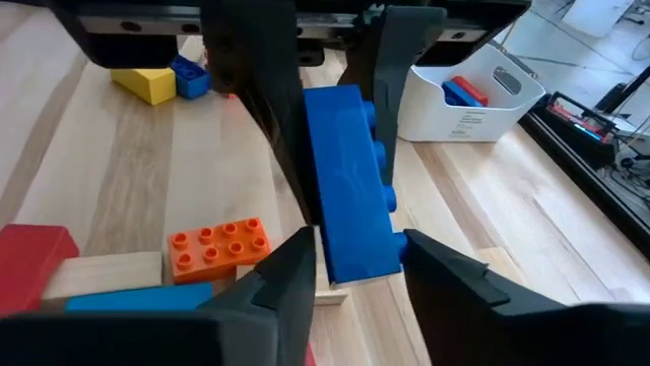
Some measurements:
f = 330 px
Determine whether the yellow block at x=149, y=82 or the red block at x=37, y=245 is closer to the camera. the red block
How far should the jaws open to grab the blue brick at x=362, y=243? 0.8 in
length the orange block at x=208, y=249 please 2.4 in
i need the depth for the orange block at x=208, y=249 8.4 in
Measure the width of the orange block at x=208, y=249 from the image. 1.4 in
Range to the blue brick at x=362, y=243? 3.7 in
